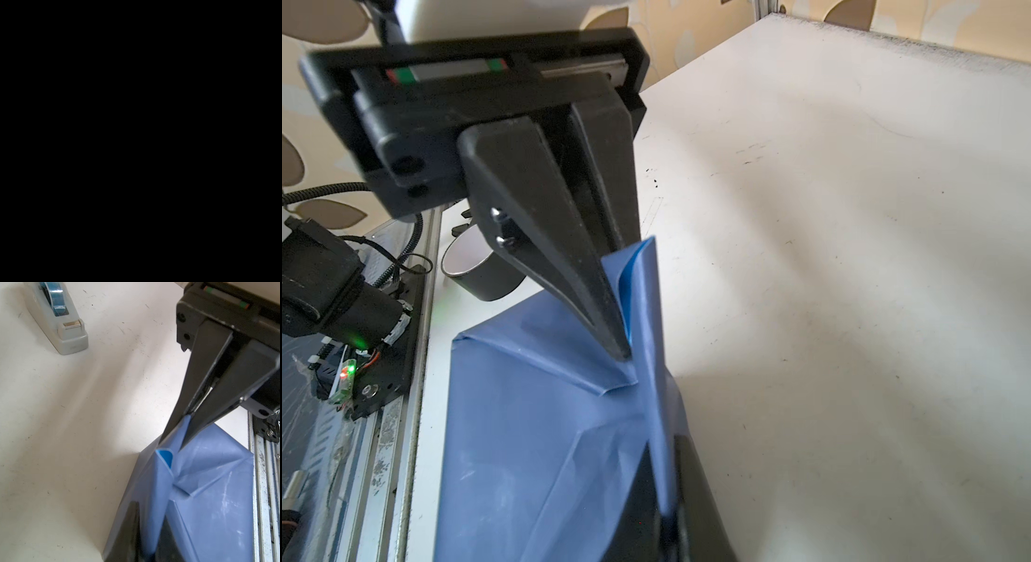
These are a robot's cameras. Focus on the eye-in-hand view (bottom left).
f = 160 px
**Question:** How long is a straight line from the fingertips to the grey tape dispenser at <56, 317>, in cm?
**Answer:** 27.7 cm

